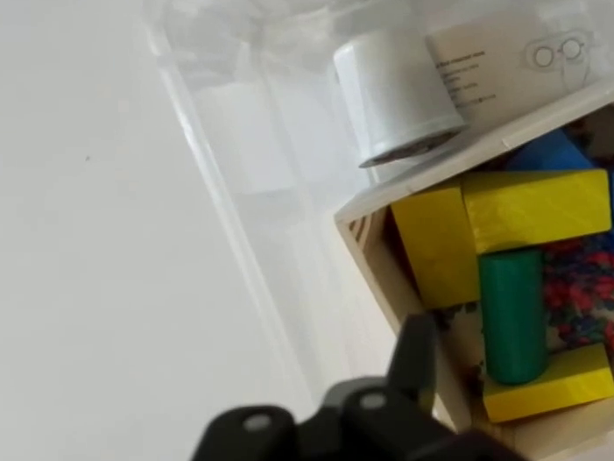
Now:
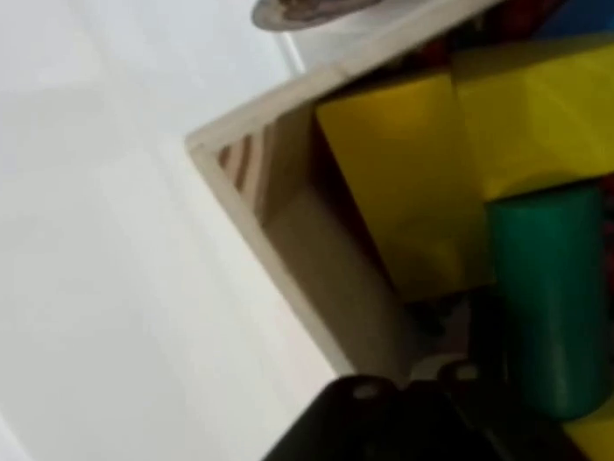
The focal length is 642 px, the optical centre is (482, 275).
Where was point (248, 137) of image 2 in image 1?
[364, 217]
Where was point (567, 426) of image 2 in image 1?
[517, 388]
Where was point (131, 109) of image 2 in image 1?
[280, 195]
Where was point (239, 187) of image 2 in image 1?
[357, 241]
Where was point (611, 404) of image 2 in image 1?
[547, 373]
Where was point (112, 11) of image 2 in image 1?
[277, 143]
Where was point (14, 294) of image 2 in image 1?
[198, 298]
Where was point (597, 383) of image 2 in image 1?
[539, 359]
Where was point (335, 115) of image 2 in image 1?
[400, 207]
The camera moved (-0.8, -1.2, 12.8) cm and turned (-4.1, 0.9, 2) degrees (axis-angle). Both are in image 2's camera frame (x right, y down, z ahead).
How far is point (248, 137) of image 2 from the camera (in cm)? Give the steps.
In image 1: (364, 217)
Lens distortion: small
With the camera's turn undone = (364, 217) rotated by (4.1, -0.9, -2) degrees = (350, 174)
Disparity in x = 350 - 248 = 102 px
Pixels from centre = 350 - 482 = -132 px
Depth = (focal length * move right - pixels from centre * move ahead) / disparity = (642 * (-0.8) - (-132) * 12.8) / 102 = (-513.6 - (-1689.6)) / 102 = 1176 / 102 = 11.5 cm
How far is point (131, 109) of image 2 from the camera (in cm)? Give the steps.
In image 1: (280, 195)
Lens distortion: small
With the camera's turn undone = (280, 195) rotated by (4.1, -0.9, -2) degrees = (263, 155)
Disparity in x = 263 - 131 = 132 px
Pixels from centre = 263 - 482 = -219 px
Depth = (focal length * move right - pixels from centre * move ahead) / disparity = (642 * (-0.8) - (-219) * 12.8) / 132 = (-513.6 - (-2803.2)) / 132 = 2289.6 / 132 = 17.3 cm
